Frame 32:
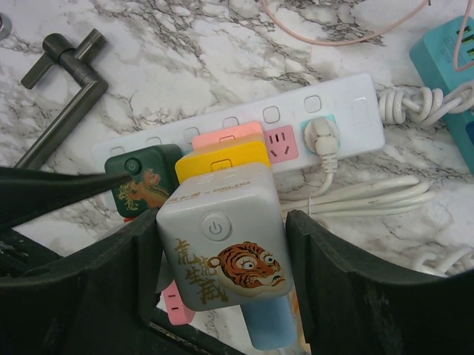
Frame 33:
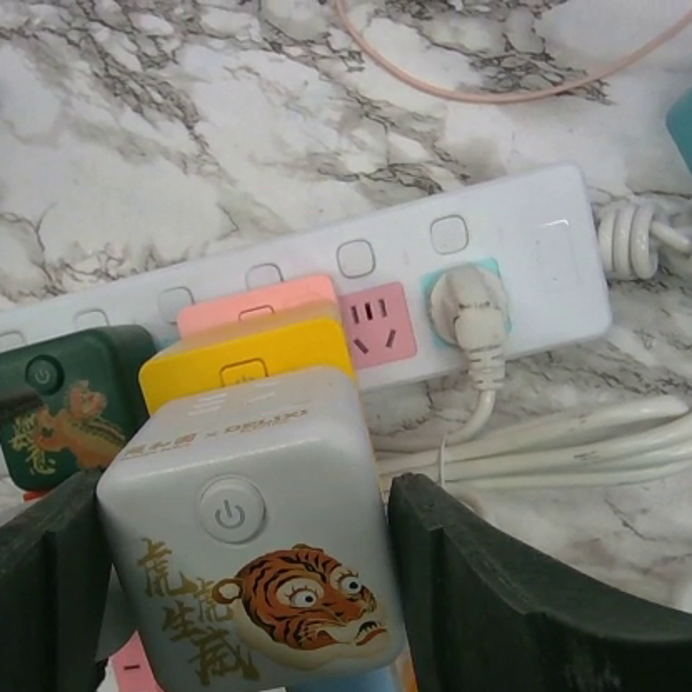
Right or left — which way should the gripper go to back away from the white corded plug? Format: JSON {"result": "left"}
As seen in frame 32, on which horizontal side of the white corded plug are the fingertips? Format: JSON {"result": "left"}
